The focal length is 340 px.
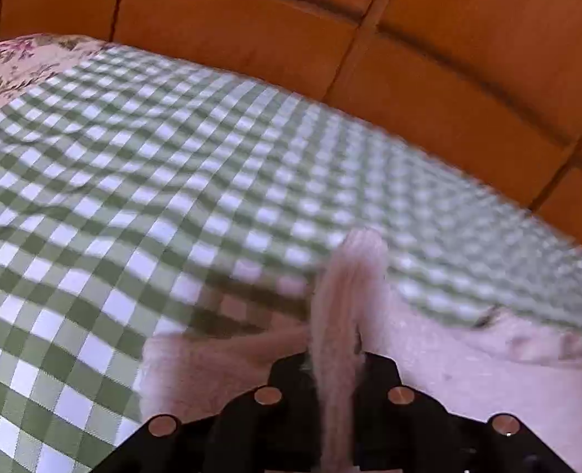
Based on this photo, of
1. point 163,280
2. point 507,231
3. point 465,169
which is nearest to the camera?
point 163,280

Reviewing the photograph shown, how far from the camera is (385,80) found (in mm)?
421

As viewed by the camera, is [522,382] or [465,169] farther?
[465,169]

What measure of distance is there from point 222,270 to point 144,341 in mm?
69

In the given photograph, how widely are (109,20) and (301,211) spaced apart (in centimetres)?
49.4

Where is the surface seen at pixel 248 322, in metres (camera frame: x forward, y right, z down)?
(0.188, -0.024, 0.048)

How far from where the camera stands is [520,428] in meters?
0.056

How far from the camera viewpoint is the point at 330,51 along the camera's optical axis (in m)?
0.410

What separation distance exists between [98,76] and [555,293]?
60.9 cm

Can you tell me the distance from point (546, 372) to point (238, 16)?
0.547 metres

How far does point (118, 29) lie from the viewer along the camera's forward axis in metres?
0.435

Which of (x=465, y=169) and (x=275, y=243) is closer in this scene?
(x=275, y=243)

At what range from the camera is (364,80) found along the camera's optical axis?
42.8 cm

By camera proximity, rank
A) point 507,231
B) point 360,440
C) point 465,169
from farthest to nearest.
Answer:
1. point 465,169
2. point 507,231
3. point 360,440

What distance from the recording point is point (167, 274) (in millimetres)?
187

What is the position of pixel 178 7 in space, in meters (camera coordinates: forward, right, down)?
(0.405, -0.177, -0.339)

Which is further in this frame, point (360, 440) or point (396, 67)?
point (396, 67)

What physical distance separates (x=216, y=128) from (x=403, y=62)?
0.883 feet

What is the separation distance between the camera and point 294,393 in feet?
0.270

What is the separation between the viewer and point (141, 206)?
0.710 ft

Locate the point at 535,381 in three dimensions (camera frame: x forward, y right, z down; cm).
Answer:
(20.0, 19.0, 11.4)

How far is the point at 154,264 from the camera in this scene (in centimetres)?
18.6

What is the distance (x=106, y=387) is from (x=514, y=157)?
0.578 meters
